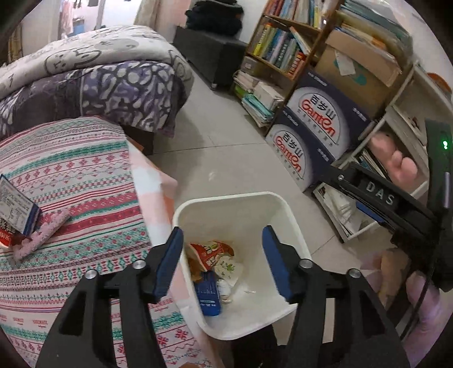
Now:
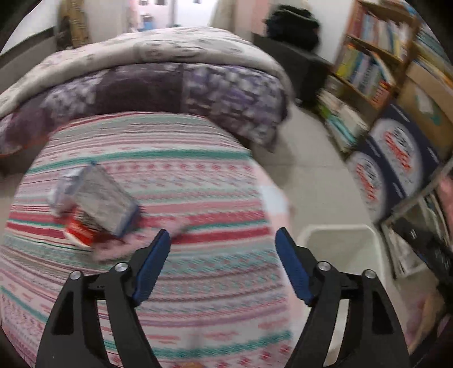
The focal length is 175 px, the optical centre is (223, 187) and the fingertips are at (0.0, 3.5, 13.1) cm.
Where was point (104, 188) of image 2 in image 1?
[11, 195]
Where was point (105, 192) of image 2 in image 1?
[12, 199]
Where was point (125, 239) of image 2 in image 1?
[32, 236]
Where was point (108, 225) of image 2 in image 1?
[18, 226]
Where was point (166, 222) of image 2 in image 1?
[56, 216]
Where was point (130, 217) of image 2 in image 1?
[35, 217]
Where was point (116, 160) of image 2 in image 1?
[24, 171]
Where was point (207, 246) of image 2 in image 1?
[85, 232]
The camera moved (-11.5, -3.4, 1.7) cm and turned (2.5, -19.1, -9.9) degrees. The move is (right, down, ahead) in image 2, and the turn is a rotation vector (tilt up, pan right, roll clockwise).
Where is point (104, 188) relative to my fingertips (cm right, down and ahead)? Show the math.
Same point in image 1: (11, 195)
Lens distortion: too large to triangulate
Depth by eye ≈ 18.4 cm
Right of the camera ≈ -15.0 cm
Down from the camera ≈ 0.1 cm
From the fingertips = (right, down, depth) − fingertips = (-15.0, 0.1, 18.4) − (0.0, 3.5, 13.1) = (-15.0, -3.4, 5.3) cm
Would closing now pinch that exact spot? no
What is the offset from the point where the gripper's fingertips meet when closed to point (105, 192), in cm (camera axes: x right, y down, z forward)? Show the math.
Same point in image 1: (12, 199)
Lens distortion: too large to triangulate
Depth by eye ≈ 18.4 cm
Right of the camera ≈ -14.9 cm
Down from the camera ≈ 0.7 cm
From the fingertips = (right, down, depth) − fingertips = (-14.9, 0.7, 18.4) − (0.0, 3.5, 13.1) = (-14.9, -2.8, 5.3) cm
Would closing now pinch that exact spot? no
